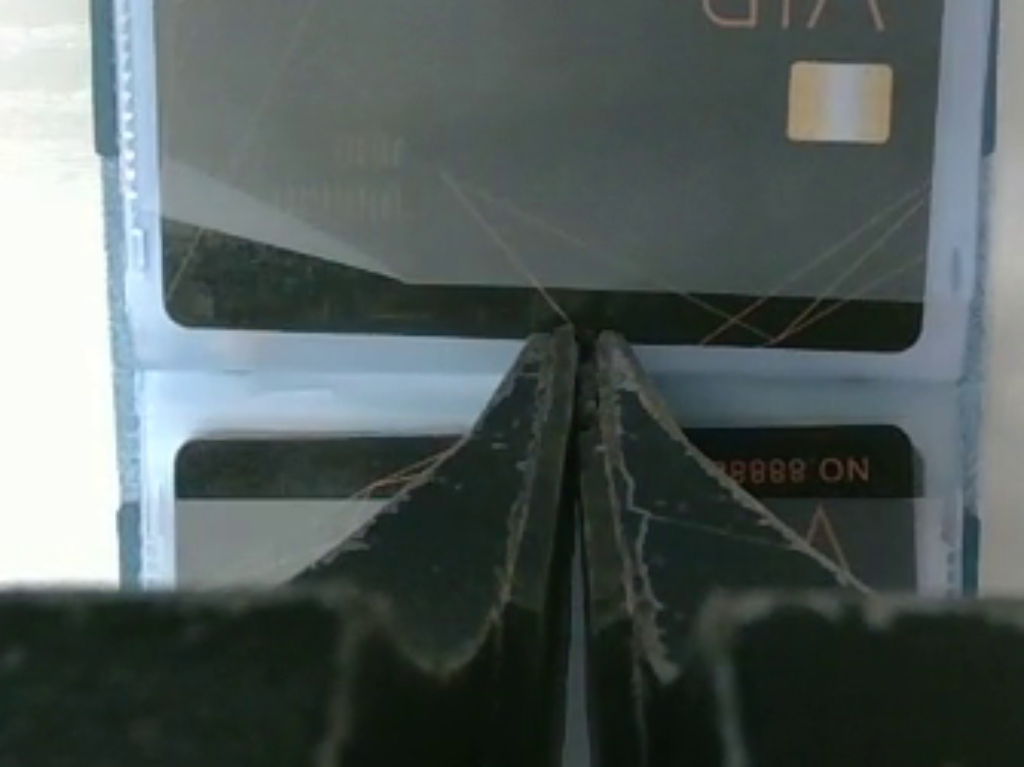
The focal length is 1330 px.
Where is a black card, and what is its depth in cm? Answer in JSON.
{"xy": [551, 71], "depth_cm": 14.3}
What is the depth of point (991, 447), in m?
0.16
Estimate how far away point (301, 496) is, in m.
0.15
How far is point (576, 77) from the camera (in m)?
0.14
